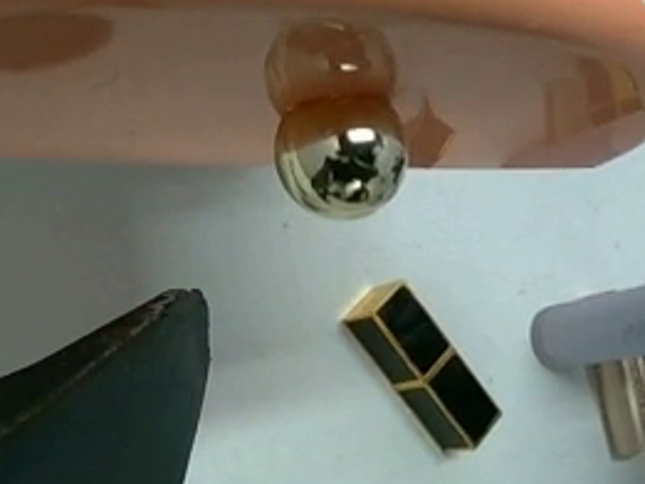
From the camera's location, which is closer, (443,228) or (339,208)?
(339,208)

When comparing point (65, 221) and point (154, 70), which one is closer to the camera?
point (154, 70)

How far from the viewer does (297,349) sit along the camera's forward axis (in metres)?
0.393

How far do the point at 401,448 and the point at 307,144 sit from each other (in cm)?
26.8

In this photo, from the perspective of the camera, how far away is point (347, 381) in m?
0.401

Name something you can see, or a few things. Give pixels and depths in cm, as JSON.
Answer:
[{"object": "gold knob", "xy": [339, 156], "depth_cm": 16.1}]

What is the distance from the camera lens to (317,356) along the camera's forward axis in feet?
1.301

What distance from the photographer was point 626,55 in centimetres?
15.7

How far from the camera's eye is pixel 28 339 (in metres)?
0.342

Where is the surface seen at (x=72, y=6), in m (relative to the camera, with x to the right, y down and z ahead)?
(-0.028, -0.027, 0.116)

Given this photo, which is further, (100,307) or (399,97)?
(100,307)

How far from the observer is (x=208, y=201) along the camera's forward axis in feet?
1.270

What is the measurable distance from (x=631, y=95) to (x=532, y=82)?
0.027 metres

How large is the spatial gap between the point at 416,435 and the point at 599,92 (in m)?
0.263

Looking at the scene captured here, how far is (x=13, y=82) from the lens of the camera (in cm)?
13.9

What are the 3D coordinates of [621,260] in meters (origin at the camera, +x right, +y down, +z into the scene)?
(0.160, 0.010, 0.503)

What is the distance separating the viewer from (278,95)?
156 millimetres

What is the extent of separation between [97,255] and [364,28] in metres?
0.244
